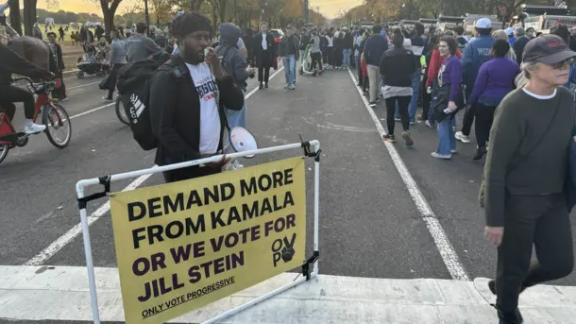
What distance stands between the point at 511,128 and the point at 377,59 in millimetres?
9462

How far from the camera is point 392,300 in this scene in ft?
11.2

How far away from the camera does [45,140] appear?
855 cm

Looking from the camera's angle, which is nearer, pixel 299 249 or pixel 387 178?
pixel 299 249

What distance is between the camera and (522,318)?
122 inches

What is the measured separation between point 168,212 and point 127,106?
1044 millimetres

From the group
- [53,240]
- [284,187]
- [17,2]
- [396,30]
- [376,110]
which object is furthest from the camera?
[17,2]

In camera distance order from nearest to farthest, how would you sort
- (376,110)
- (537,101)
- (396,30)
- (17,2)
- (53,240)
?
(537,101)
(53,240)
(396,30)
(376,110)
(17,2)

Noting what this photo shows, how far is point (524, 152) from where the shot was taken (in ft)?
8.59

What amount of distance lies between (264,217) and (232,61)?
4.77 metres

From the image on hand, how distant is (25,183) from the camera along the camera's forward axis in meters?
6.13

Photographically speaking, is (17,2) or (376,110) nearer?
(376,110)

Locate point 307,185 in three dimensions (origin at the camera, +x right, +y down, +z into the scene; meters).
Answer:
(0.25, 0.30, 6.07)

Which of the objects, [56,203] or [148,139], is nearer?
[148,139]

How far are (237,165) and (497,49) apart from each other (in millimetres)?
3936

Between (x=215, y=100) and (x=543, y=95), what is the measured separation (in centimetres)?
204

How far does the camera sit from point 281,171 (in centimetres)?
310

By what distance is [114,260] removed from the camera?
404cm

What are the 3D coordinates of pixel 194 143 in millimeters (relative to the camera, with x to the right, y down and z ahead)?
(-642, -129, 3222)

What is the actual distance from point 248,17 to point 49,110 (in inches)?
2765

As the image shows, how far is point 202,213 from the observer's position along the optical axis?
274cm

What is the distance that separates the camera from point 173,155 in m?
3.25

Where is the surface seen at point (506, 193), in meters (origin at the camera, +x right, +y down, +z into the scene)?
(1.26, 0.18, 2.73)
